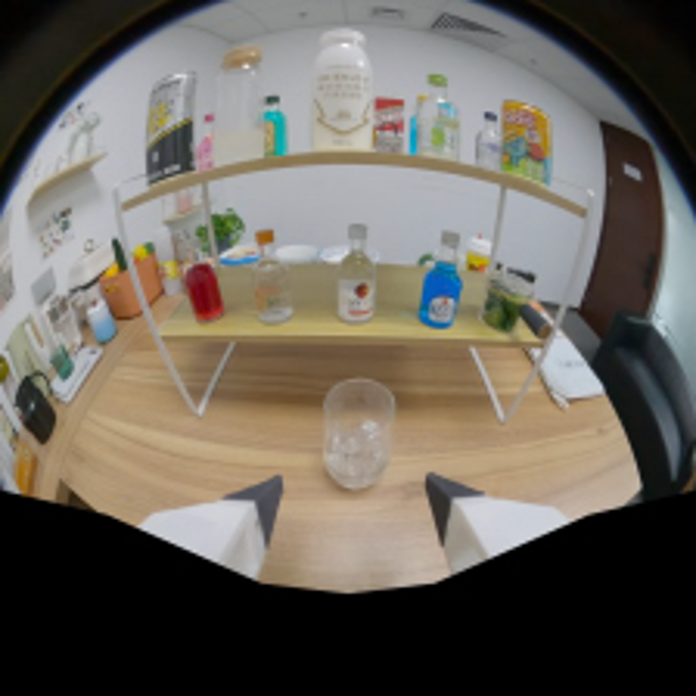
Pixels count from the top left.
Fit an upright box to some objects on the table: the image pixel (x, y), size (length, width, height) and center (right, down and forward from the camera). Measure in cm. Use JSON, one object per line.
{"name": "clear drinking glass", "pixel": [358, 417], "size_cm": [6.9, 6.5, 13.2], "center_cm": [1.0, 10.5, 26.9]}

